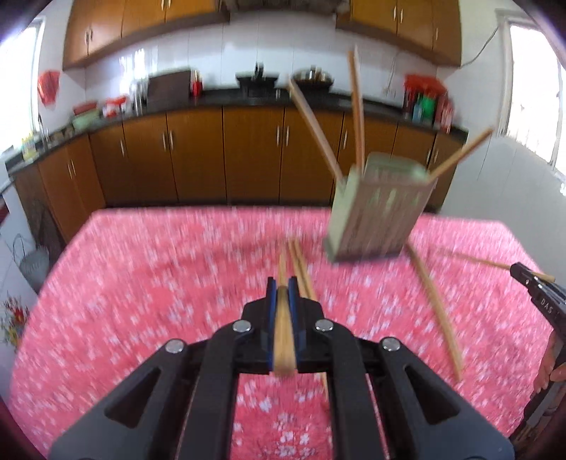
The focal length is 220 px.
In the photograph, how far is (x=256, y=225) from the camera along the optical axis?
363 millimetres

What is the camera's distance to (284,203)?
1592mm

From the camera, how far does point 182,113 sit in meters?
1.119

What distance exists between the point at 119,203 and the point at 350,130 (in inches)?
74.22

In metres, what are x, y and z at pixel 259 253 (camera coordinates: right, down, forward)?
(-0.032, 0.033, 0.310)

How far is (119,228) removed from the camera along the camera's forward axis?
1.071 ft

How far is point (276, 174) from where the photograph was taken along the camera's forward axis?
144.0cm

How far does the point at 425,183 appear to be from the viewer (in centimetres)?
23.2

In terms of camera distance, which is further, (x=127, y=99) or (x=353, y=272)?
(x=127, y=99)

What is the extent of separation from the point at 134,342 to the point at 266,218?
28.6cm

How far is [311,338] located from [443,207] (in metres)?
2.226

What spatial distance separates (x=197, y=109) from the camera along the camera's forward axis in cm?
111.7

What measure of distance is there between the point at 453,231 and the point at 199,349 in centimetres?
54.9

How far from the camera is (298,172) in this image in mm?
1437

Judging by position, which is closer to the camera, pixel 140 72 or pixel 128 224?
pixel 128 224

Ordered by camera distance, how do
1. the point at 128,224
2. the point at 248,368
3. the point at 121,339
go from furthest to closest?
1. the point at 128,224
2. the point at 121,339
3. the point at 248,368

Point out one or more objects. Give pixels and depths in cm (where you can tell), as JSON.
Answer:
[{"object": "red floral tablecloth", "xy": [149, 283], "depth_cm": 24.5}, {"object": "grey perforated utensil holder", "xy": [379, 216], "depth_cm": 26.0}, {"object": "bamboo chopstick", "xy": [282, 329]}]

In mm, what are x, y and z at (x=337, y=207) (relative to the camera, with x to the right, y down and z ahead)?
(73, -30, 281)
